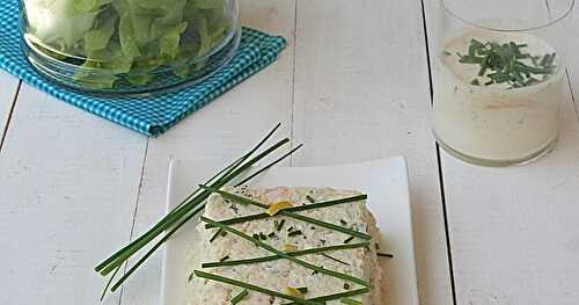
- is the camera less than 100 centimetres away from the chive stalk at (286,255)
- yes
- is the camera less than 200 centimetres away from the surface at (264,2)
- yes
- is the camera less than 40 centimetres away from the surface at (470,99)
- no
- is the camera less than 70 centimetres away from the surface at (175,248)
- no
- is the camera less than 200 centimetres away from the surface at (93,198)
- yes
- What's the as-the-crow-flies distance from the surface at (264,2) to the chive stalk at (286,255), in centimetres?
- 33 centimetres
